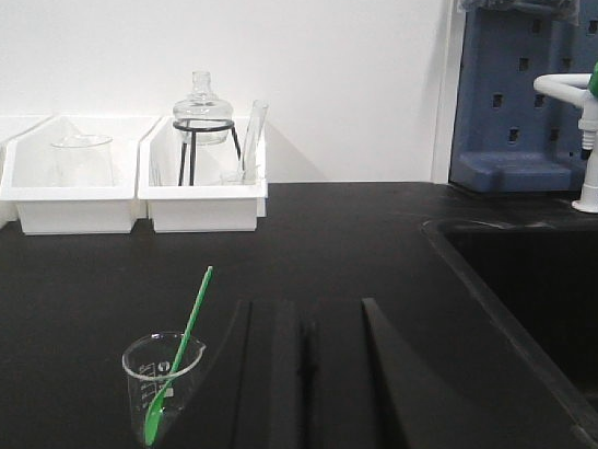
The point at (276, 112) sits 33 inches from the camera.
The camera's distance to the point at (55, 18) comes out to 30 inches.
A straight line from the point at (124, 223) to the point at (489, 127) would be 22 inches long.
Relative to the camera, the point at (73, 44) sits at a depth of 31 inches.
Measured from the camera, the point at (489, 127) is 33 inches away.
The point at (77, 105) sits 32 inches from the camera.
